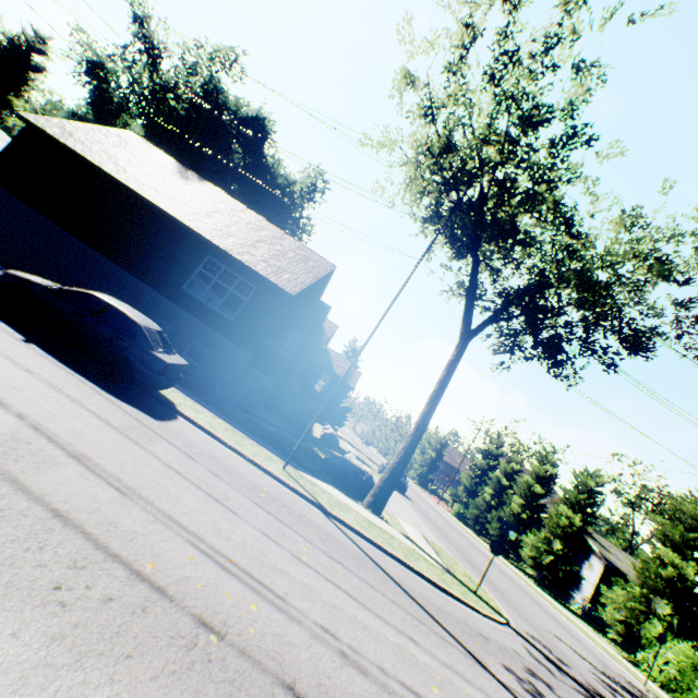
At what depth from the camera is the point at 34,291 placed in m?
8.45

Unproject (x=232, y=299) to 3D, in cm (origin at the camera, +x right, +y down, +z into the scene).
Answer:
(-1017, -435, 3056)

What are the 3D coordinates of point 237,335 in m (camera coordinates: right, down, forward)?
(-5.33, -0.65, 16.62)

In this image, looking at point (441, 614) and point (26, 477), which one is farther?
point (441, 614)

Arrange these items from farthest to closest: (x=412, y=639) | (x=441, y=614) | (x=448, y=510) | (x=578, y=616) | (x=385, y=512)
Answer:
(x=448, y=510), (x=578, y=616), (x=385, y=512), (x=441, y=614), (x=412, y=639)

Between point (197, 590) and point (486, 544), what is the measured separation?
3730cm

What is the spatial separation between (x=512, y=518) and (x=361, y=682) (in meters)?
35.8

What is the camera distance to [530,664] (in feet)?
27.3

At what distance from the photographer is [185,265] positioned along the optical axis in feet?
55.5

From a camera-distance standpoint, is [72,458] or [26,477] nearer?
[26,477]

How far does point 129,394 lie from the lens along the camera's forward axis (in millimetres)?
8594

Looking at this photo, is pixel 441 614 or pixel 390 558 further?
pixel 390 558

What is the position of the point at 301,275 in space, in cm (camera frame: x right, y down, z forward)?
(-260, -404, 1916)

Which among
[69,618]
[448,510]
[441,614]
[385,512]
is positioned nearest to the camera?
[69,618]

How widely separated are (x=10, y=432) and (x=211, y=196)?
2031 cm

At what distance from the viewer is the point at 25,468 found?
384cm

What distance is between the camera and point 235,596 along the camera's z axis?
4.03 m

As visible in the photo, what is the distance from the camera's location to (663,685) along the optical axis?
57.2ft

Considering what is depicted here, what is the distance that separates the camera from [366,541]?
9586 millimetres

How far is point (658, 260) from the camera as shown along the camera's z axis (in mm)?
15945

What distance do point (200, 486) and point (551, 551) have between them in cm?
3162

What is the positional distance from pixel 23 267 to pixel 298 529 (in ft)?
60.1

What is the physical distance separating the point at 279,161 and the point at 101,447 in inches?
1839
